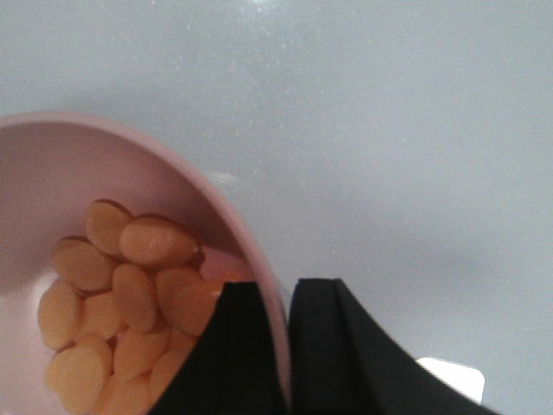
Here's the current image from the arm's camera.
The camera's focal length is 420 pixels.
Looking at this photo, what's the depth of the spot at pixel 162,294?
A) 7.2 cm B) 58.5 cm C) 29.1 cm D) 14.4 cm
D
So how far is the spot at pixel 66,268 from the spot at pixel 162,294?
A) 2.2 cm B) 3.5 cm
B
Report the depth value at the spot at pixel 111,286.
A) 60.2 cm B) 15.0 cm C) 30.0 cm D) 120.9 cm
B
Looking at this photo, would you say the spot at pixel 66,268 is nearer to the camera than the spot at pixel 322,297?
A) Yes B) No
B
